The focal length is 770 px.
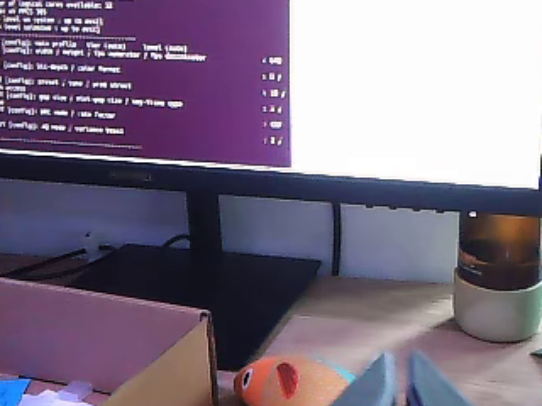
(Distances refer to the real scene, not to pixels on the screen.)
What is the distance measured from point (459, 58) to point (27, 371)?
1.108 ft

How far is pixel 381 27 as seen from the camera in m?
0.469

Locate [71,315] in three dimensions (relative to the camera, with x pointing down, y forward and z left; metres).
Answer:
(0.068, 0.490, 0.119)

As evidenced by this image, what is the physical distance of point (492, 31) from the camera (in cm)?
44.7

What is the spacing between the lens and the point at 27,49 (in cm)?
55.2

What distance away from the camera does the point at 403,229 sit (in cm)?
64.3

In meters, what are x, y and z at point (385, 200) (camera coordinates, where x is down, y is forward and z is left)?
(-0.002, 0.497, -0.074)

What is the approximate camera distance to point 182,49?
516 millimetres

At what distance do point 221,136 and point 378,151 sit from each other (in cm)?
10.7

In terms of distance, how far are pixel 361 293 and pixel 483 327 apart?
125mm

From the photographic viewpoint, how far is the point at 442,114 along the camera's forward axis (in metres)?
0.469

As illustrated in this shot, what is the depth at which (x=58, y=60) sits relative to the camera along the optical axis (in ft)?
1.794

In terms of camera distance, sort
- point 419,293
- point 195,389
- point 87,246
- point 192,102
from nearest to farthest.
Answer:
1. point 195,389
2. point 192,102
3. point 419,293
4. point 87,246

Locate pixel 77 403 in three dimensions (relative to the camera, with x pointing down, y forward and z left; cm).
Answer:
(12.4, 50.0, 11.8)

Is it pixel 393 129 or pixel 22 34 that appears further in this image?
pixel 22 34

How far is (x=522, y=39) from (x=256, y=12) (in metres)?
0.166

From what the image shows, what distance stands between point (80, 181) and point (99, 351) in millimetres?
133

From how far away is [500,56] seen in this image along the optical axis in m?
0.448

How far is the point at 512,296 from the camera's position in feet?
1.731

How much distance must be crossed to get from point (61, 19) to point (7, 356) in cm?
22.3

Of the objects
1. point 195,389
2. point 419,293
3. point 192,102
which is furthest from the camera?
point 419,293

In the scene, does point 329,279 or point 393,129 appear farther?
point 329,279

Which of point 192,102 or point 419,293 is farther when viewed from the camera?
point 419,293
